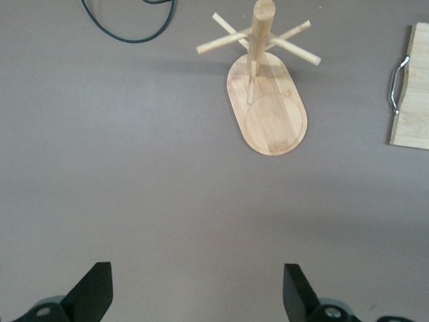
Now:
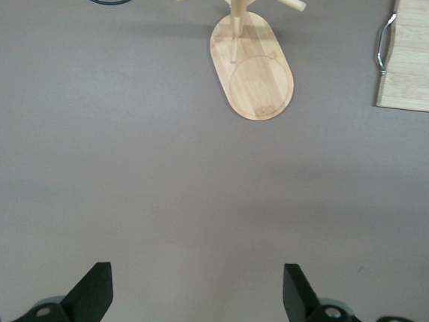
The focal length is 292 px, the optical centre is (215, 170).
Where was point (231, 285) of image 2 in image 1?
[240, 318]
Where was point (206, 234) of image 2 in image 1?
[216, 265]
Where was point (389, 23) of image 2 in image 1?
[402, 65]
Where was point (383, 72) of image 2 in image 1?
[396, 112]
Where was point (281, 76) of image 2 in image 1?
[295, 113]
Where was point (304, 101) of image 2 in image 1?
[317, 138]
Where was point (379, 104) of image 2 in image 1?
[392, 142]
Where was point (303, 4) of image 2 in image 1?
[319, 59]
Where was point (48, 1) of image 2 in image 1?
[76, 38]
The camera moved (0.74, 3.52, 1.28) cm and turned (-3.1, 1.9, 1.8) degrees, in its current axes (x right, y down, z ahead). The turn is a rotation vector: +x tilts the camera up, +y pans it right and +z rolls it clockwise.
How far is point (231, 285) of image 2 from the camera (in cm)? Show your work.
Match in image 1: (240, 318)
Lens distortion: small
Corrected for the turn = (240, 318) rotated by (3.1, -1.9, -1.8) degrees = (234, 298)
Shift in y = 298 - 285 = 13 px
Pixels from centre = 298 - 170 = 128 px
Depth = (focal length * move down - pixels from centre * move ahead) / shift = (292 * 3.52 - 128 * 1.28) / 13 = (1027.84 - 163.84) / 13 = 864 / 13 = 66.5 cm
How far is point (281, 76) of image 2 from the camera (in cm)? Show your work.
Match in image 1: (295, 113)
Lens distortion: small
Corrected for the turn = (295, 113) rotated by (3.1, -1.9, -1.8) degrees = (284, 95)
Shift in y = 95 - 76 = 19 px
Pixels from centre = 95 - 170 = -75 px
Depth = (focal length * move down - pixels from centre * move ahead) / shift = (292 * 3.52 - (-75) * 1.28) / 19 = (1027.84 - (-96)) / 19 = 1123.84 / 19 = 59.1 cm
